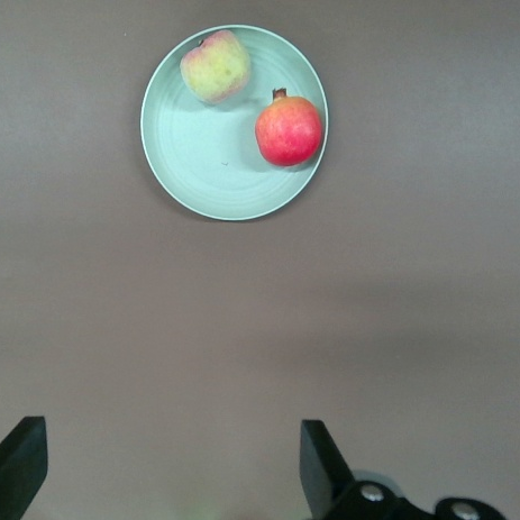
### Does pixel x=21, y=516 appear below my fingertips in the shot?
Yes.

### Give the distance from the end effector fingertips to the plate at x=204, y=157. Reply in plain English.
Distance is 43.8 centimeters.

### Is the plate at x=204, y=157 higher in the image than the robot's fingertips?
Yes.

